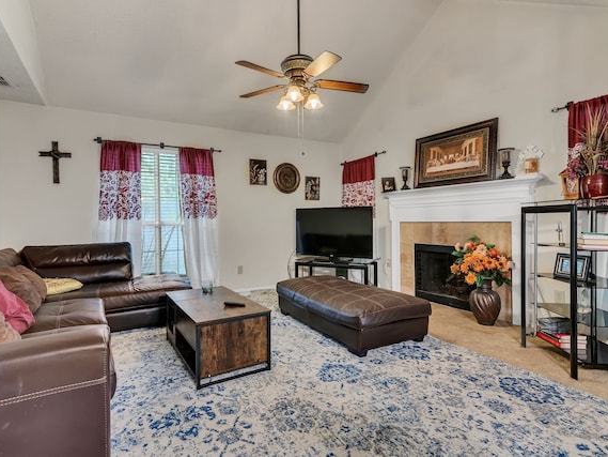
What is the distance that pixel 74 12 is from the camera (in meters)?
2.97

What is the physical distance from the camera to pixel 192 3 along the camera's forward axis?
314cm

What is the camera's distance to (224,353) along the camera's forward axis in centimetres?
231

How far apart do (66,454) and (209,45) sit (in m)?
3.71

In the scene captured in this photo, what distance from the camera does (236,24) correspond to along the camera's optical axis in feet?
11.3

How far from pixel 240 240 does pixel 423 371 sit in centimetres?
337

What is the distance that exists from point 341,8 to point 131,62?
2355 mm

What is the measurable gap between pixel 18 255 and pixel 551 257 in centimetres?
549

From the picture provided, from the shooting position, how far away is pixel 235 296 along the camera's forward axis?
292cm

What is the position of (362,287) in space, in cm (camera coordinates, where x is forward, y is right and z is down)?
(330, 58, 58)

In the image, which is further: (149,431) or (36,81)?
(36,81)

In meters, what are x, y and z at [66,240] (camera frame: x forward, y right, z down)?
(4.06, -2.95, 0.15)

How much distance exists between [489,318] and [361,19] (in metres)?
3.55

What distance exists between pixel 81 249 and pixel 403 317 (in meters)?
3.55

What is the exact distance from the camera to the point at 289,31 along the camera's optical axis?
12.1 ft

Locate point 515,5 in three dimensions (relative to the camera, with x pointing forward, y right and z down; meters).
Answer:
(3.47, 2.16, -2.27)

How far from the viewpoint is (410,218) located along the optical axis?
182 inches

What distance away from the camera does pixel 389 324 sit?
2779 mm

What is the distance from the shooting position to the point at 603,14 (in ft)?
9.50

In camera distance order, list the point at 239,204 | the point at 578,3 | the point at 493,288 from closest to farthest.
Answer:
the point at 578,3
the point at 493,288
the point at 239,204

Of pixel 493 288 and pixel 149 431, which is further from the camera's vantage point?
pixel 493 288

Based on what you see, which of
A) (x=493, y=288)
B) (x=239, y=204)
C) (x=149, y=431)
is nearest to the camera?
(x=149, y=431)

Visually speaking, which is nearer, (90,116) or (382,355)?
(382,355)
